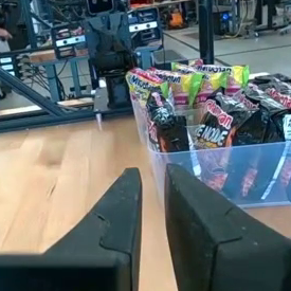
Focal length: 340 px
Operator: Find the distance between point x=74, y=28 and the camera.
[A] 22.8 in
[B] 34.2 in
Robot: [A]
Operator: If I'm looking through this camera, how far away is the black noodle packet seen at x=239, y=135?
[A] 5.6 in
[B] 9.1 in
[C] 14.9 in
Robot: [C]
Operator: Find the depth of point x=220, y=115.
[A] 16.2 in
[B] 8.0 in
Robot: [A]
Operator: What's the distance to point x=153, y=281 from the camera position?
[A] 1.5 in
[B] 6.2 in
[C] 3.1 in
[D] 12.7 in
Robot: [D]
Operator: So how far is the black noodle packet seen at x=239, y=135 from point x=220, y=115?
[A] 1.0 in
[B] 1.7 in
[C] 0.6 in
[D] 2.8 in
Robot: [B]
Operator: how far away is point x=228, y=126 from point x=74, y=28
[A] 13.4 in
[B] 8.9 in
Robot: [A]
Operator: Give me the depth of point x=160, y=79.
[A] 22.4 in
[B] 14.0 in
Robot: [A]
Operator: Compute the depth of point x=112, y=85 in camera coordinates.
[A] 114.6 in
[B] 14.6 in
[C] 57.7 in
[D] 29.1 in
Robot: [D]
